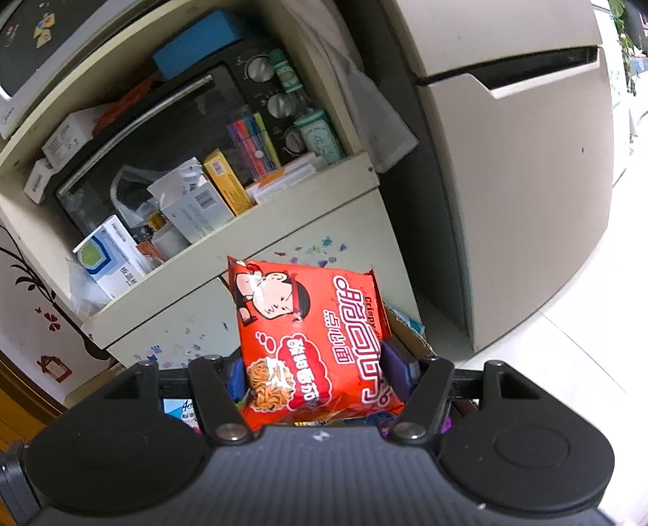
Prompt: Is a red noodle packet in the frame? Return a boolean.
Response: true

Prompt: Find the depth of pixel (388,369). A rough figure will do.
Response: 12 cm

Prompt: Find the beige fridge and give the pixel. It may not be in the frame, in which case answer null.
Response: (519,170)

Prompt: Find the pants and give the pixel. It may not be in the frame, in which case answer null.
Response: null

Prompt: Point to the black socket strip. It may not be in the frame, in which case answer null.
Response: null

